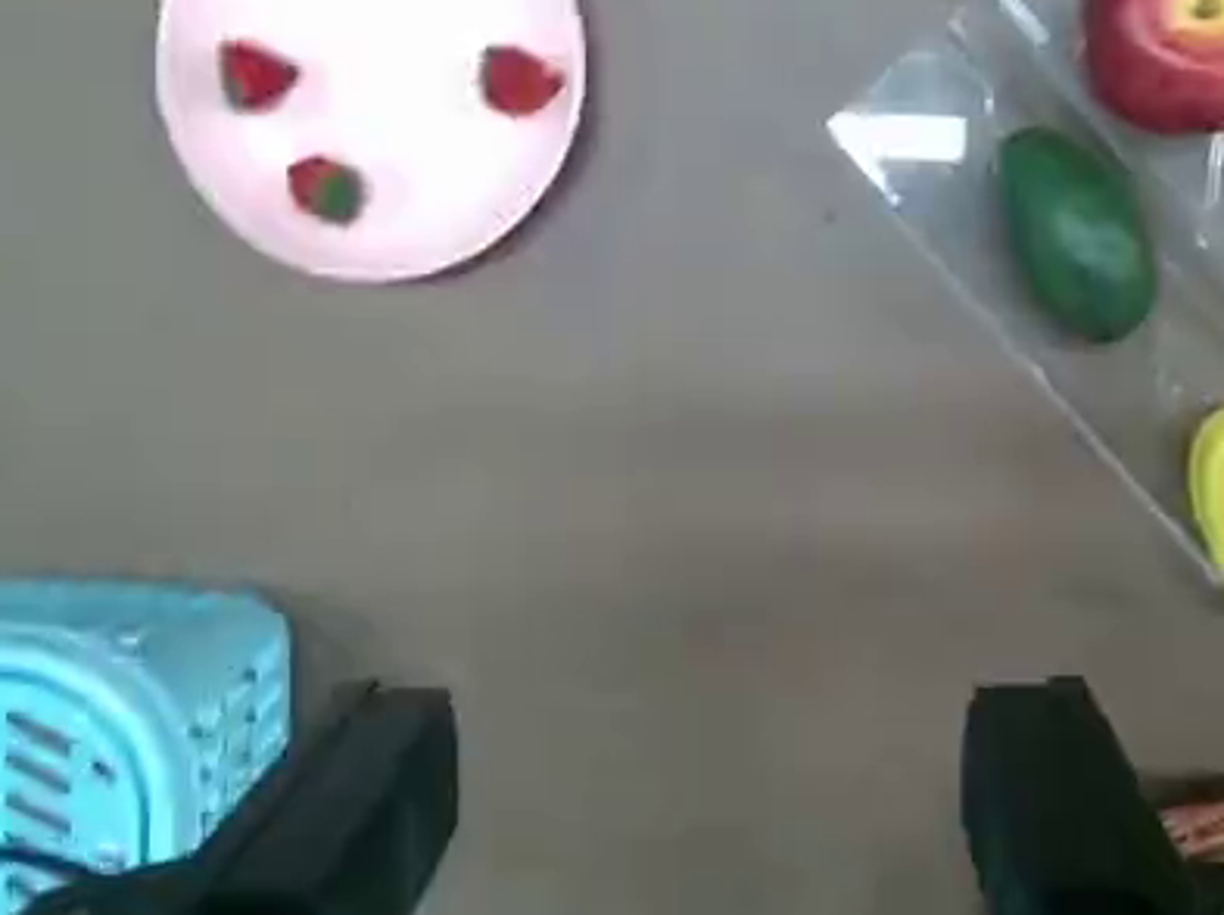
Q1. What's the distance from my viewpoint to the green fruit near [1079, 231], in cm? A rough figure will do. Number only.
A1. 49

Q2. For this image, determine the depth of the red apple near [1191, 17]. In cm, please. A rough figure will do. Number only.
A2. 41

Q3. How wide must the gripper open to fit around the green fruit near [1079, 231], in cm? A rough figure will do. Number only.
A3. 6

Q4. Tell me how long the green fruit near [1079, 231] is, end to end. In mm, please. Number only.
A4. 95

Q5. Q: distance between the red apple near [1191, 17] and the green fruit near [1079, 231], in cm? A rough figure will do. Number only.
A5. 11

